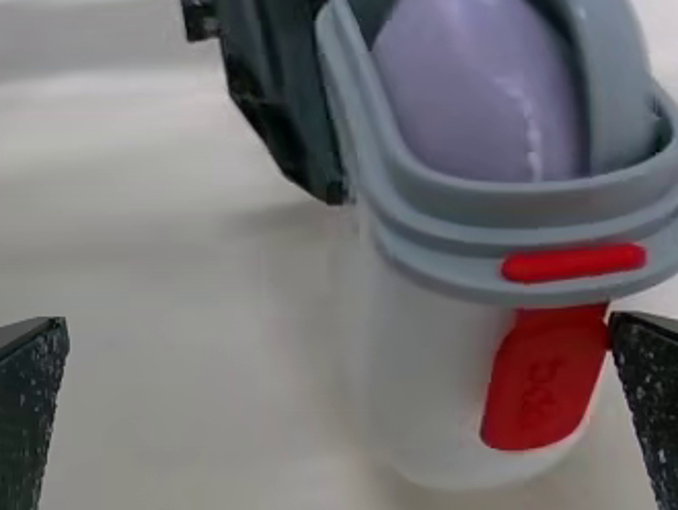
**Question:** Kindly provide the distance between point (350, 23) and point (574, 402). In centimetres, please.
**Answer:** Approximately 6.8 centimetres.

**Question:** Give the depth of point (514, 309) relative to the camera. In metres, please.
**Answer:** Approximately 0.115 metres.

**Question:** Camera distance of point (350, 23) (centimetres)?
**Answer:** Approximately 13.1 centimetres.

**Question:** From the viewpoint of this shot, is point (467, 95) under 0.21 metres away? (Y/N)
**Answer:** Y.

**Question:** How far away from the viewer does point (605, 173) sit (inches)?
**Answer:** Approximately 4.2 inches.

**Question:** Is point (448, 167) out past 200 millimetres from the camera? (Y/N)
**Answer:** N.

